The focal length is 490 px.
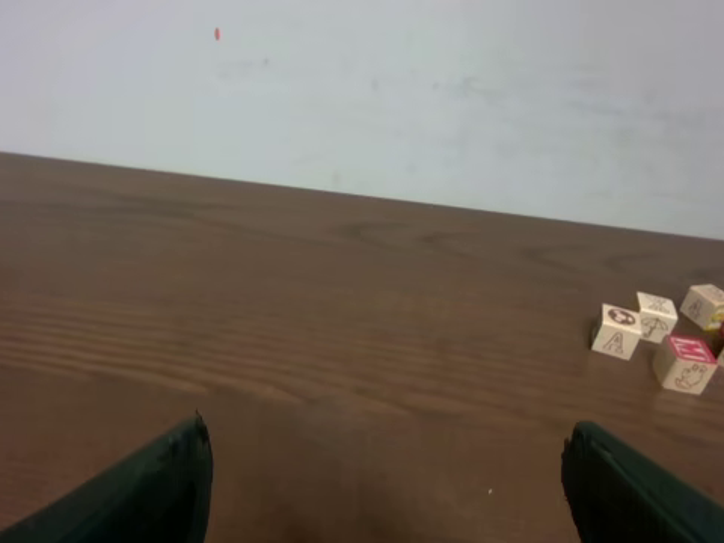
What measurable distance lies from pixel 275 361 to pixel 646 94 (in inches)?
19.42

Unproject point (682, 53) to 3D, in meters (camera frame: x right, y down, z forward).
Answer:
(0.344, -0.234, 0.502)

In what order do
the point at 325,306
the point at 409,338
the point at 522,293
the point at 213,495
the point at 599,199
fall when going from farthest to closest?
the point at 599,199 > the point at 522,293 > the point at 325,306 > the point at 409,338 > the point at 213,495

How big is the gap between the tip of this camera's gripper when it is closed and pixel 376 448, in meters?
0.21

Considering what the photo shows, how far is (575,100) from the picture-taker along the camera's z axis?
538mm

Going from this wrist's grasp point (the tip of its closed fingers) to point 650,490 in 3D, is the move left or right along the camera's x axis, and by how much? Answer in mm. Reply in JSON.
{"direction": "right", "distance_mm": 36}

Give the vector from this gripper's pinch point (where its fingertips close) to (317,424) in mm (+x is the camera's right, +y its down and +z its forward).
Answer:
(-32, 61, 211)

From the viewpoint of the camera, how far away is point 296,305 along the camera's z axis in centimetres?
41.1

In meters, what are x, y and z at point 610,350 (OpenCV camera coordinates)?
(0.200, 0.064, 0.382)

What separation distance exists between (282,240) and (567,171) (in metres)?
0.35

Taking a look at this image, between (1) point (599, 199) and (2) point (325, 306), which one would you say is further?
(1) point (599, 199)

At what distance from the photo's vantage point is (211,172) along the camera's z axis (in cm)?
62.5

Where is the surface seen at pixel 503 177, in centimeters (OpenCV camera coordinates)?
(17.3, -11.6, 59.2)

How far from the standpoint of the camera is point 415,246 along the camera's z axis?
51.4cm

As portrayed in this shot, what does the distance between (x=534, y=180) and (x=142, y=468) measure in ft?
1.93

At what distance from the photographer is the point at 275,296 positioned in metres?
0.42

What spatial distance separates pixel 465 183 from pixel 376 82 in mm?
161

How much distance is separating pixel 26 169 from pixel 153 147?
0.475ft

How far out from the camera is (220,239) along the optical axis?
1.627 feet

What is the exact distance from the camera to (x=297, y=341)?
0.37m

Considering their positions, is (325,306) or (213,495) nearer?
(213,495)

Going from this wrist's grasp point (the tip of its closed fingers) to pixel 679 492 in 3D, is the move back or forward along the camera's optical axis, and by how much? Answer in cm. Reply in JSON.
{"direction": "back", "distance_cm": 3.2}

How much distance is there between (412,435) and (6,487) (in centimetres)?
21.7

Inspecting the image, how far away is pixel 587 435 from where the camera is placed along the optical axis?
8.7cm

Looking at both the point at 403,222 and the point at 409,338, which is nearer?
the point at 409,338

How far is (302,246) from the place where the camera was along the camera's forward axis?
495 mm

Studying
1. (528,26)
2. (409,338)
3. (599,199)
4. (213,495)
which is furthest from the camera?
(599,199)
